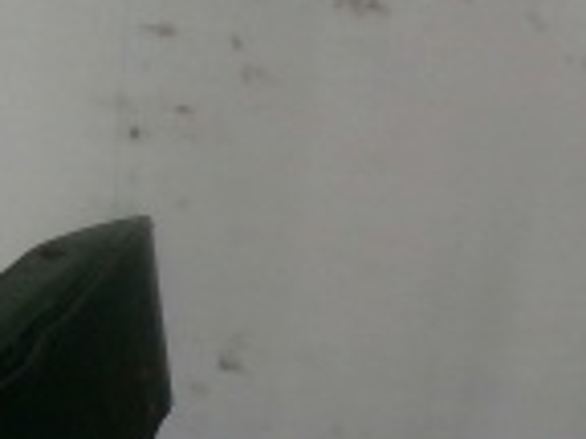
Is distance camera to the surface at (425, 75) smaller than 50 cm?
Yes

Which is nearest the camera out of the surface at (543, 335) and the surface at (54, 270)?
The surface at (54, 270)

Give me the range from the camera to the surface at (368, 233).
26.4 cm

Can you tell how far the surface at (498, 424) is from the camera?
26.7 cm

